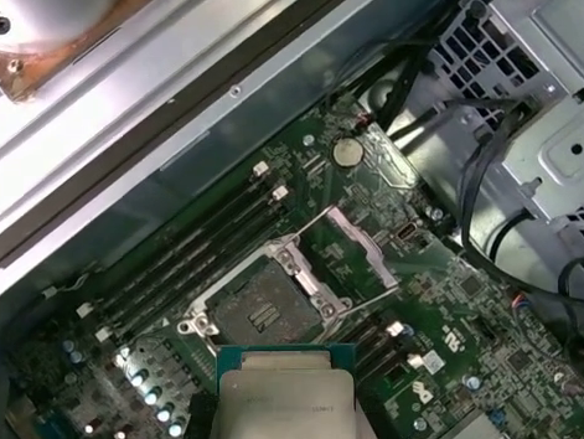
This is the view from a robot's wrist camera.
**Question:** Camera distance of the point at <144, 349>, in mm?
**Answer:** The point at <144, 349> sits about 324 mm away.

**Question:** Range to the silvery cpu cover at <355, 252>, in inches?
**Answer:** The depth is 13.3 in.

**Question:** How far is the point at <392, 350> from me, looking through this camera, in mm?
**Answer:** Roughly 326 mm.

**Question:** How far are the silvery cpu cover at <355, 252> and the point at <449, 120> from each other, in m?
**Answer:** That's roughly 0.120 m.

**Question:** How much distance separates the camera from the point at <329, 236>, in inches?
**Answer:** It's roughly 13.3 in from the lens.

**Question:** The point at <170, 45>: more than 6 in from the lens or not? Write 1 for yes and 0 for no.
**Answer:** 1

